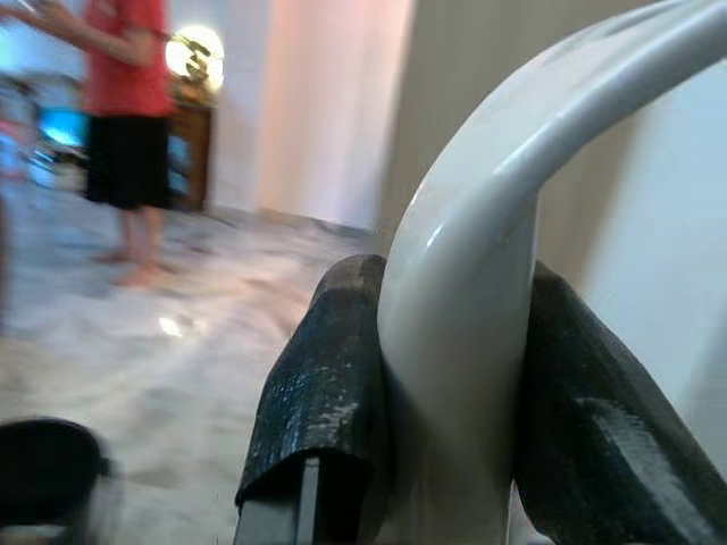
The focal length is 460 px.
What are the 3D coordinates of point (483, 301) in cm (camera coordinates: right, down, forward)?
(1.4, 0.5, 5.6)

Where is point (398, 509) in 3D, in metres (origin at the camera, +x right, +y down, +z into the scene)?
(0.005, 0.036, 0.067)

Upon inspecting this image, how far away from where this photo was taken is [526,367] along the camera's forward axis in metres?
0.07

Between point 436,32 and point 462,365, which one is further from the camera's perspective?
point 436,32

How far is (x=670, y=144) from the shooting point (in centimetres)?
75.6

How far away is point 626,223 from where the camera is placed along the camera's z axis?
81.3cm

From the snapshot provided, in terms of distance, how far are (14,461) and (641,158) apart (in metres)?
1.23

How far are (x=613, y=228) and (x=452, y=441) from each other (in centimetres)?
91.1

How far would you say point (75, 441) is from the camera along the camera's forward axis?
81.8 centimetres

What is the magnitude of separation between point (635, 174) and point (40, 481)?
120.5cm

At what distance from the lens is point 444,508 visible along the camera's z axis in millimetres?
67

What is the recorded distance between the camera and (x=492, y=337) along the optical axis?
0.190 feet

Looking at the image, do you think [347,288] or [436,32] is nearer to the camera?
[347,288]

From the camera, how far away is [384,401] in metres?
0.06

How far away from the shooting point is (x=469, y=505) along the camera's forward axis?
0.221 feet

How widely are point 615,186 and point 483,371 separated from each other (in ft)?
3.08

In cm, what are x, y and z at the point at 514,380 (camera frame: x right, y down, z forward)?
(2.0, 1.6, 6.2)

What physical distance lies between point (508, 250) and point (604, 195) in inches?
37.20

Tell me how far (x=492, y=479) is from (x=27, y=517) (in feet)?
3.54

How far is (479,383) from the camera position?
60 mm
